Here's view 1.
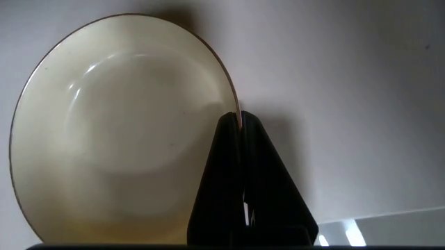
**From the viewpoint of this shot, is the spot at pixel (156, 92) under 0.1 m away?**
No.

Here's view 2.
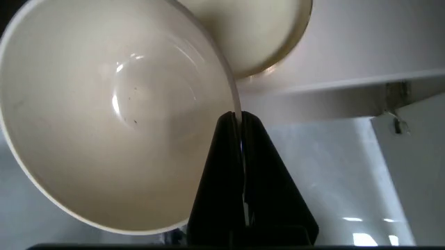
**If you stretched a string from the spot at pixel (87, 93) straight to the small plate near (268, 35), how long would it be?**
About 0.193 m.

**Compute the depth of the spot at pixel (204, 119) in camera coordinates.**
About 0.159 m.

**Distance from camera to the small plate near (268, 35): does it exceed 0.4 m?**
No.

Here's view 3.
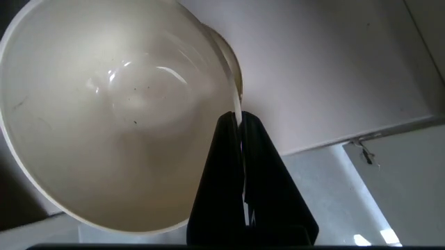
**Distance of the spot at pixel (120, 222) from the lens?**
About 0.150 m.

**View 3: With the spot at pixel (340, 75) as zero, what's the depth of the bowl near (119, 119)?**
About -0.029 m.

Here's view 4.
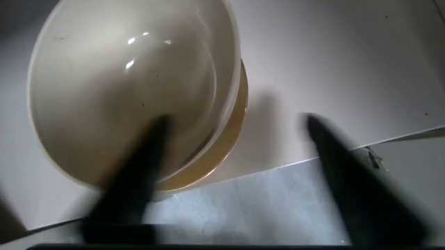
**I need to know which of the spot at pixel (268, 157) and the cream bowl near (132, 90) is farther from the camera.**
The spot at pixel (268, 157).

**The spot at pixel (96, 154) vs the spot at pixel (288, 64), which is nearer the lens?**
The spot at pixel (96, 154).

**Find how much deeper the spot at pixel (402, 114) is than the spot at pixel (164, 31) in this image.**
About 0.023 m.

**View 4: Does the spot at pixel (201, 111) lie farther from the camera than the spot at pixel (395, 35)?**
No.

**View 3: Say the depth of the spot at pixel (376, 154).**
About 0.311 m.

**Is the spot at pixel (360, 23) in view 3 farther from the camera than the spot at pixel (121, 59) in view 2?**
Yes.

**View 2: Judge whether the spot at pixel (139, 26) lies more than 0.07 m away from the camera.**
Yes.

